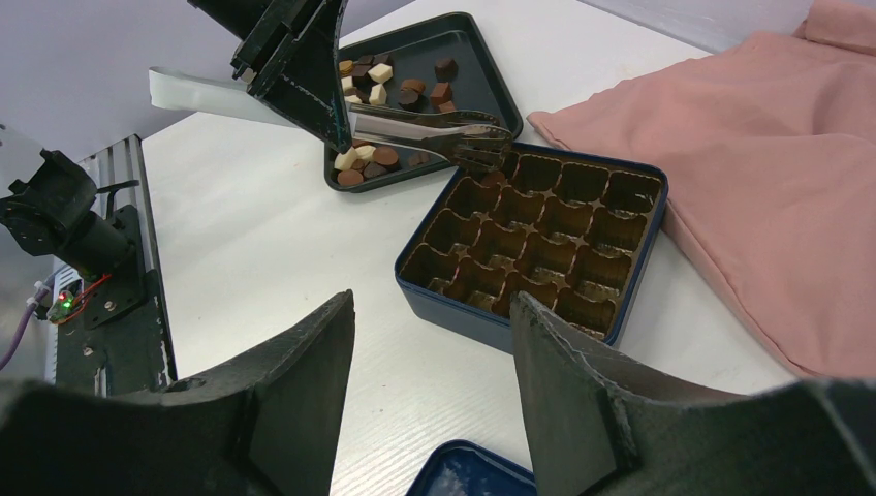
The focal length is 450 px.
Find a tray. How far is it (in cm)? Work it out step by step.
Pixel: (545, 235)
Opposite edges: (431, 207), (638, 280)
Size in the image = sqrt((638 - 431)^2 + (280 - 207)^2) = 219 px
True size ≈ 18.5 cm
Distance from the camera = focal length * true size / size in the image = 450 * 18.5 / 219 = 38.0 cm
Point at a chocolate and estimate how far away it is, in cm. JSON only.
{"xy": [442, 92], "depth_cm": 59.1}
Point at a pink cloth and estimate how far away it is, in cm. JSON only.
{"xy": [749, 119], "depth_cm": 40.4}
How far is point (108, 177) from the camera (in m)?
0.69
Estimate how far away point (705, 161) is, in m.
0.40
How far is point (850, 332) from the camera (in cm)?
29.0
